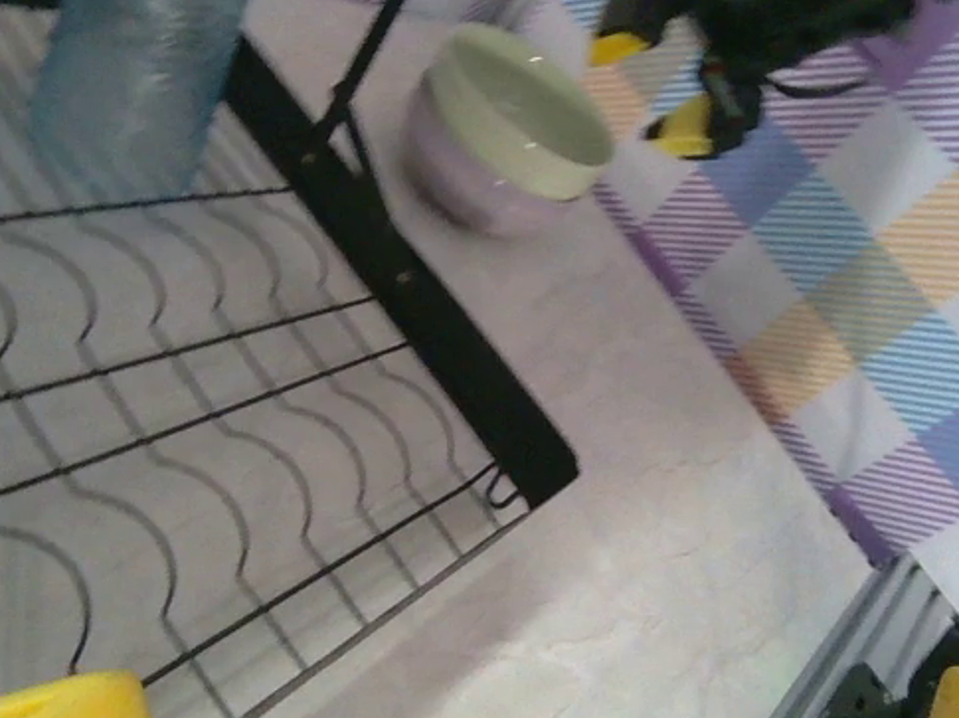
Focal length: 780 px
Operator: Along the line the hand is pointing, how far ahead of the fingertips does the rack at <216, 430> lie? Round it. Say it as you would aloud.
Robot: Ten inches
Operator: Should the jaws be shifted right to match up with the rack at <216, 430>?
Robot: No
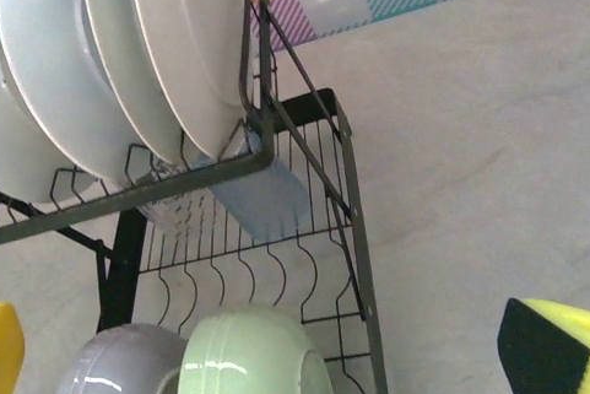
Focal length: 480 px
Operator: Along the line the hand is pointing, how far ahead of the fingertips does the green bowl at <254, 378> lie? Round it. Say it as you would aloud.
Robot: Six inches
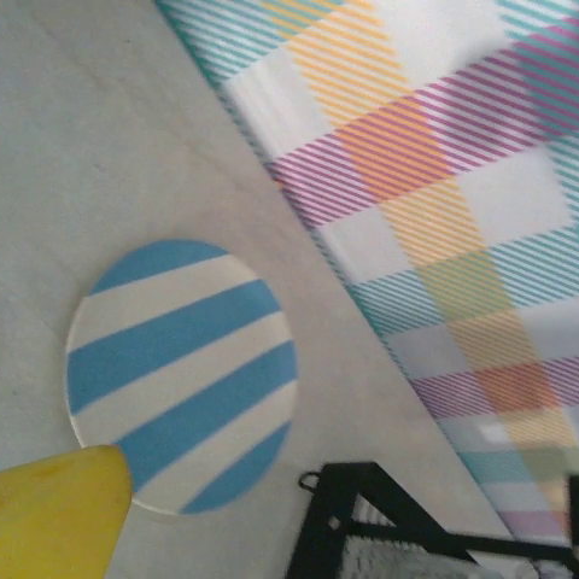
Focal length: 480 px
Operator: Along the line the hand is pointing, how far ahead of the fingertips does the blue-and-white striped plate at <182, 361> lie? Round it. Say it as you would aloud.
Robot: Nine inches
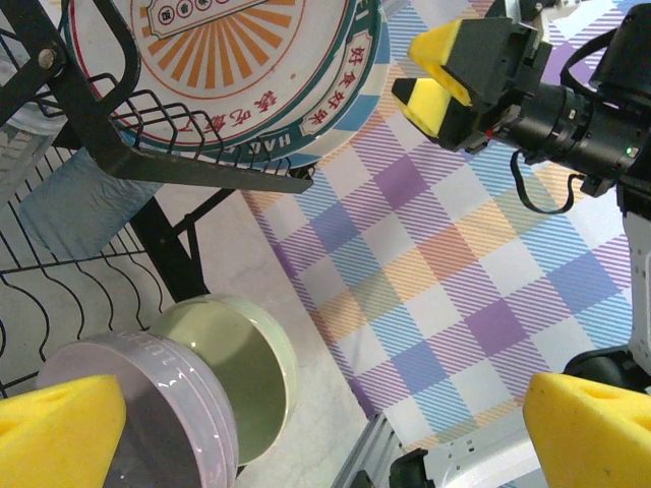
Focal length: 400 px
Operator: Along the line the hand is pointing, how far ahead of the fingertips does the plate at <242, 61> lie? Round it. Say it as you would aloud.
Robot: Eight inches
